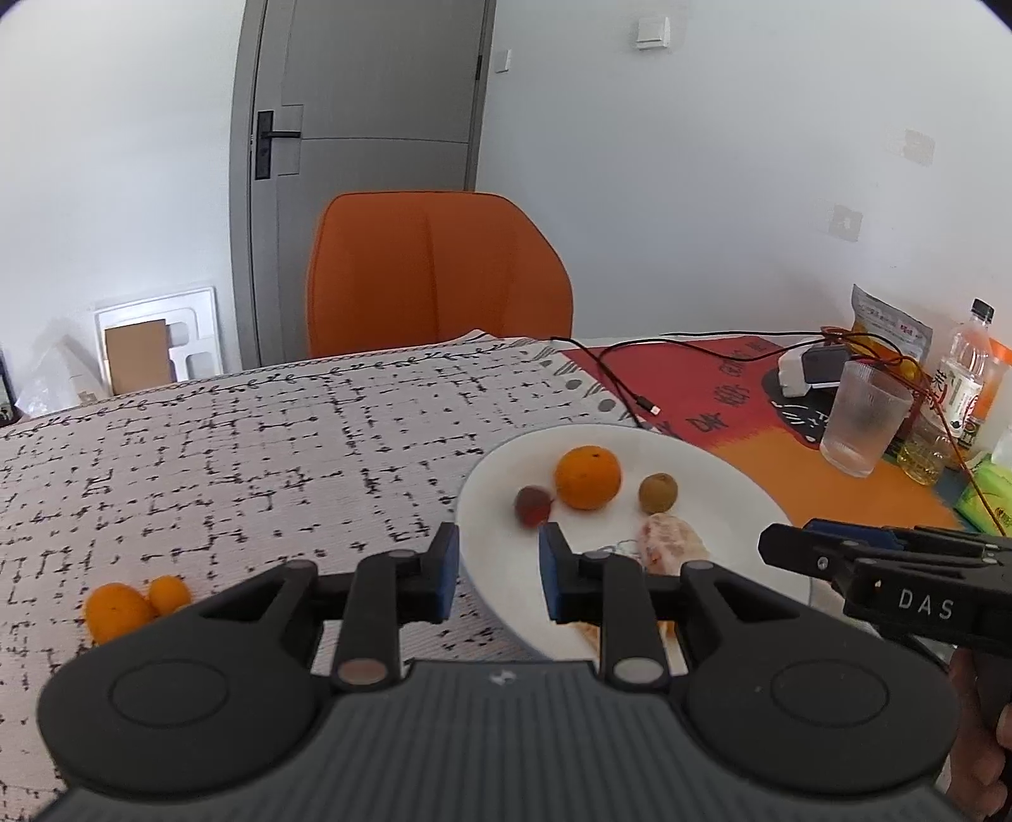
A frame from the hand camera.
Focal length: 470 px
**Splitting the image down the middle and listing items per half, on which half's list, left or right, does the white plate at (721,503) appear?**
right

**Which way, left or right, is the wrong direction to pan the camera to centre the dark brown fruit at (658,492)?**
left

**Would swinging the camera right bring the white plate at (721,503) closer to the middle of the image?**
yes

**Starting from the middle of the photo, should the arm slide right or left to avoid the dark brown fruit at (658,492)?**
left

